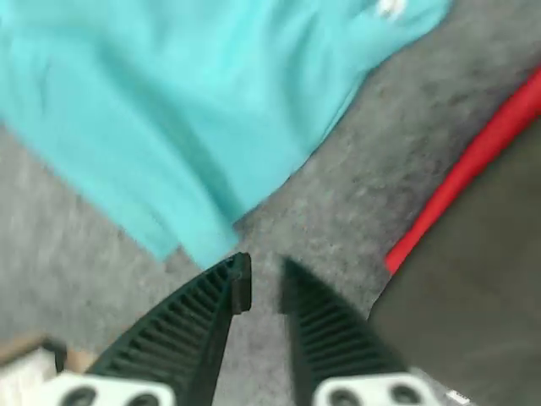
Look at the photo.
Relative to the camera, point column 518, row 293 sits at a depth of sixteen centimetres.
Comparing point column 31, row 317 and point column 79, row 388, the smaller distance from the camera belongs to point column 79, row 388.
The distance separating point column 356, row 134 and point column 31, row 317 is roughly twenty-one centimetres.
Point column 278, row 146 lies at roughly twenty centimetres from the camera.
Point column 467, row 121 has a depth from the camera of twenty centimetres.
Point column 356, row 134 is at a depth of twenty centimetres.
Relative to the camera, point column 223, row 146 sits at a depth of twenty centimetres.
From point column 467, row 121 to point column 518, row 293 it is nine centimetres.
